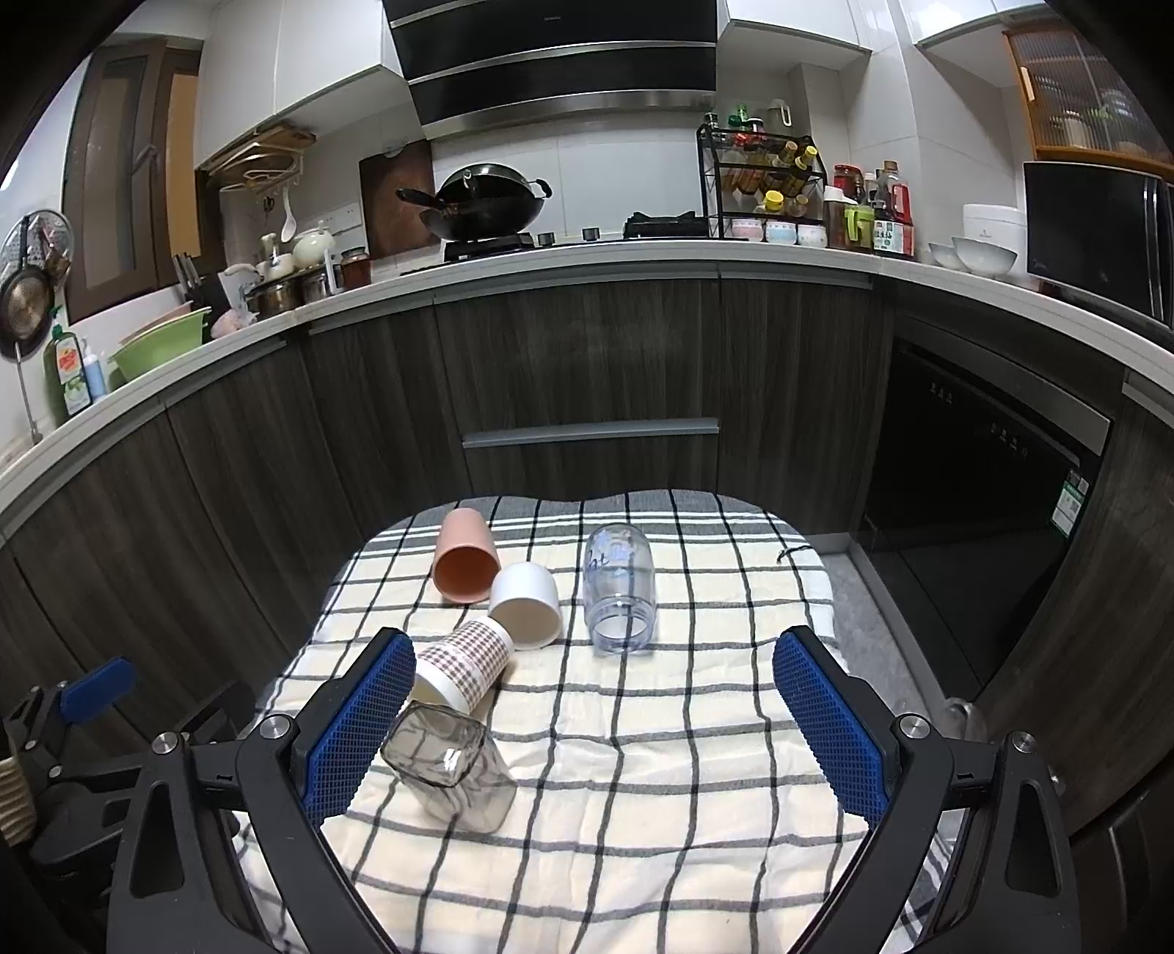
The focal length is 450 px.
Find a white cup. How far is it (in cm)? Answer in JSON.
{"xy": [525, 605], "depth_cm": 38.3}
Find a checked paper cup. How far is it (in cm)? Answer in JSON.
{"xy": [461, 660], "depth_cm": 33.2}
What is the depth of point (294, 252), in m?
1.079
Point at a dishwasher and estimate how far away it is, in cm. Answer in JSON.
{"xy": [976, 500], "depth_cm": 56.5}
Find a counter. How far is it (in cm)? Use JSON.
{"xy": [587, 257], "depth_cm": 76.9}
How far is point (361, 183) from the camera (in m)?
1.089
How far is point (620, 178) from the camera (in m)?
1.131
